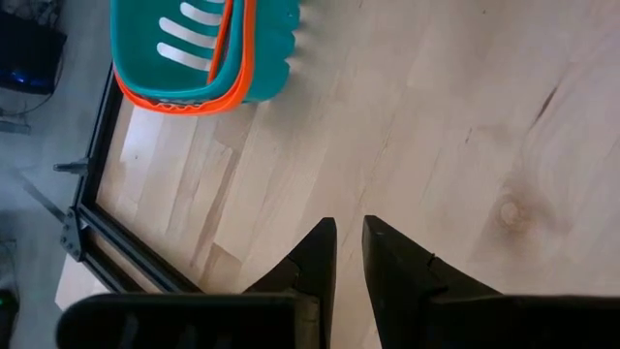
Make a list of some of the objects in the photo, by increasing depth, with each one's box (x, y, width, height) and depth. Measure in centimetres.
1. teal plastic basket: [245, 0, 55, 102]; 26.5 cm
2. teal plastic basket: [111, 0, 133, 102]; 30.5 cm
3. black metal frame: [55, 67, 146, 226]; 44.3 cm
4. black electronic device: [0, 12, 67, 83]; 218.3 cm

